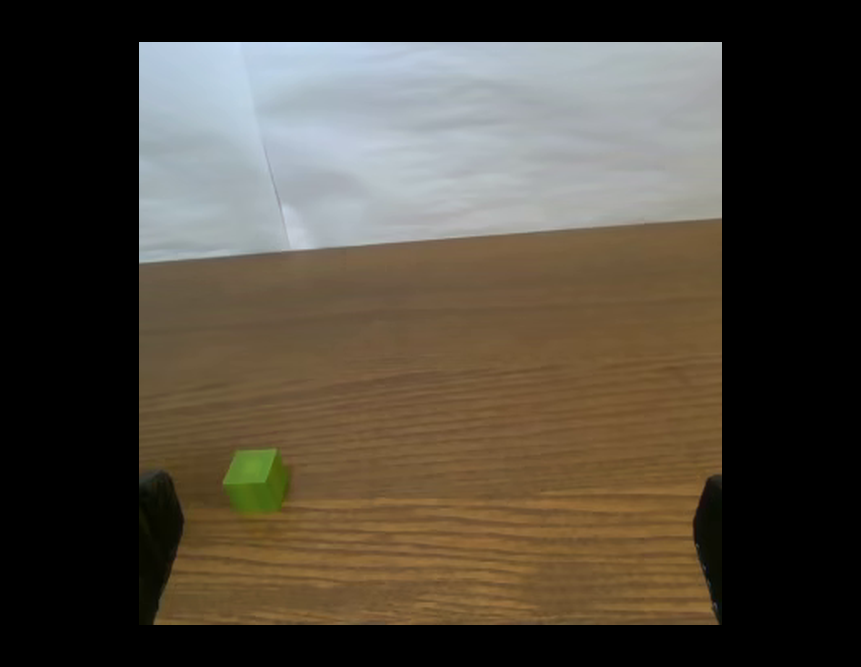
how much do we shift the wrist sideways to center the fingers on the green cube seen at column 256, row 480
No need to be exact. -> 114 mm to the left
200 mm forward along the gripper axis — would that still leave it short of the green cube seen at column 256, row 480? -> nope
